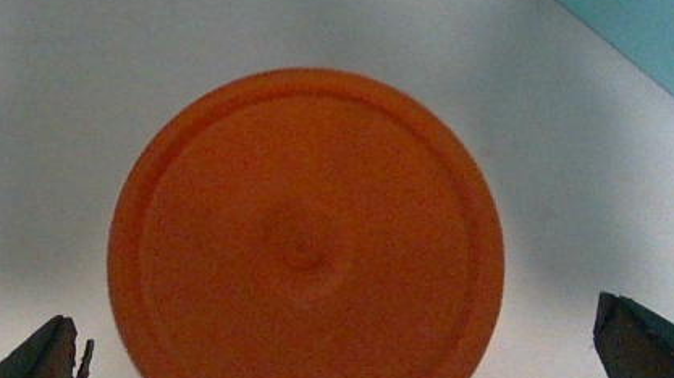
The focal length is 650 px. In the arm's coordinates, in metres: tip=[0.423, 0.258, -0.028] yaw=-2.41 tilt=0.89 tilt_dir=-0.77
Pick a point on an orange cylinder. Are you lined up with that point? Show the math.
Orange cylinder: pixel (307, 260)
Going straight down, the gripper lands at: (308, 321)
Error right in the picture: about 0.000 m
Error up in the picture: about 0.003 m
Picture right, in the arm's axes = (cos(yaw), sin(yaw)) = (cos(-2.41), sin(-2.41)) = (-0.744, -0.668)
Picture up, in the arm's axes = (-sin(yaw), cos(yaw)) = (0.668, -0.744)
Move = error right * picture right + error up * picture up = 0.000 * (-0.744, -0.668) + 0.003 * (0.668, -0.744) = (0.002, -0.002) m
New position = tip + move = (0.423, 0.258) + (0.002, -0.002) = (0.425, 0.256) m
Distance to move = sqrt(0.002^2 + (-0.002)^2) = 0.003 m
Lined up (within 0.02 m)? 0.003 < 0.02, so yes
